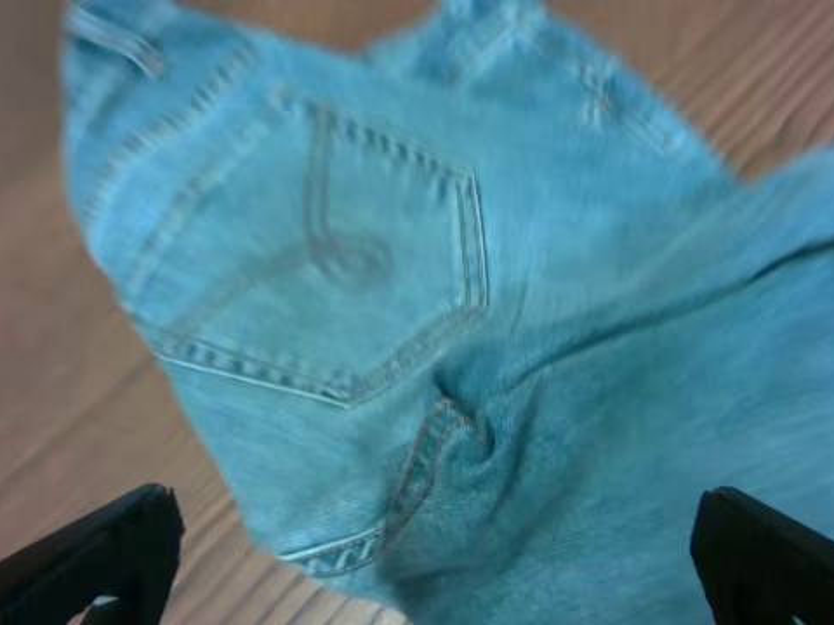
Question: The jeans at (504, 332) sits on which side of the fingers, left or right?
Answer: From the hand's current position, the jeans at (504, 332) is to the right.

Question: would 8.7 centimeters of forward travel leave the gripper short of the jeans at (504, 332)
Answer: yes

